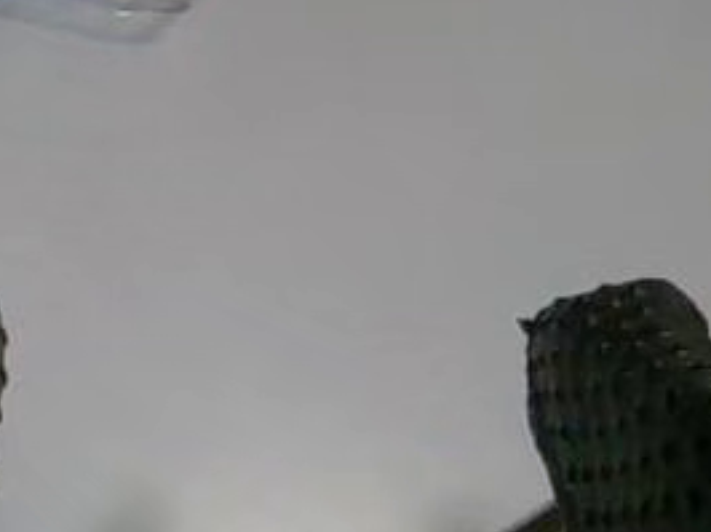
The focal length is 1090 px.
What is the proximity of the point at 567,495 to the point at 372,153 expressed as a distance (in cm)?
23.7

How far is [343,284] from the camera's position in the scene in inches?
10.95

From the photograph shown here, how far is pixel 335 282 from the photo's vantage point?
27.9 centimetres

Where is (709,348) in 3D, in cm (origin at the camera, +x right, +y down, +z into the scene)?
(2.6, 0.6, 8.6)

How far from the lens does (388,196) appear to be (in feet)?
1.037

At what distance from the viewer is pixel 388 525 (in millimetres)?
221

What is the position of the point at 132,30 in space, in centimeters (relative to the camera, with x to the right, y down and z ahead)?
(-7.8, -8.2, 37.1)

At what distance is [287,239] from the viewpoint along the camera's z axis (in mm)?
290

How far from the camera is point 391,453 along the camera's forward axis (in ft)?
0.775

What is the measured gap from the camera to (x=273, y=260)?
28.1cm

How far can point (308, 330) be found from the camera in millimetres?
262

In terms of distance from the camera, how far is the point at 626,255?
0.314 meters

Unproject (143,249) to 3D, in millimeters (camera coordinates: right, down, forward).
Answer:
(-54, -4, 273)
